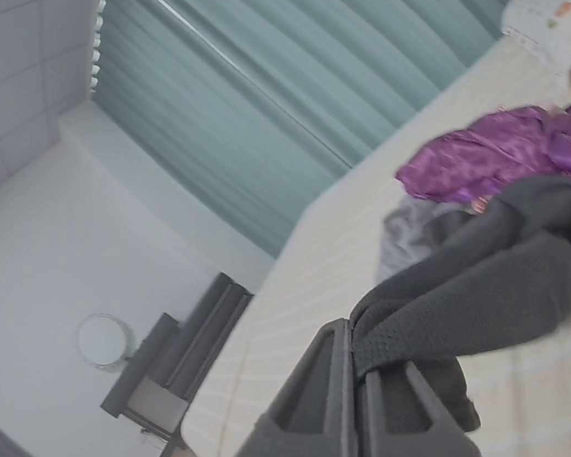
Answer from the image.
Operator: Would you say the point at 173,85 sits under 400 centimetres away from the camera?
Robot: Yes
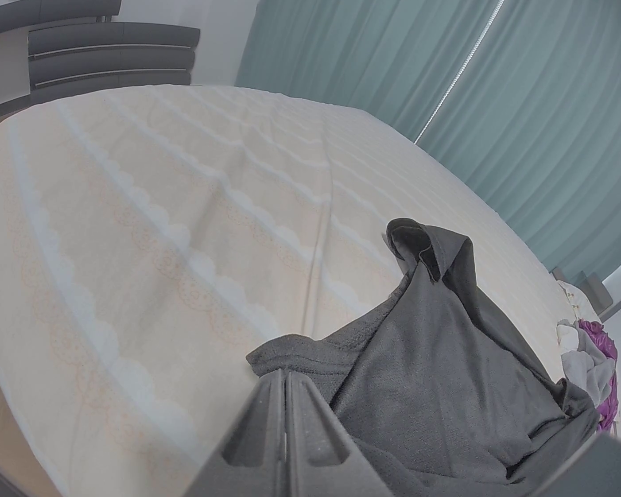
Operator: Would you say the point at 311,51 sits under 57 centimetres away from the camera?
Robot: No
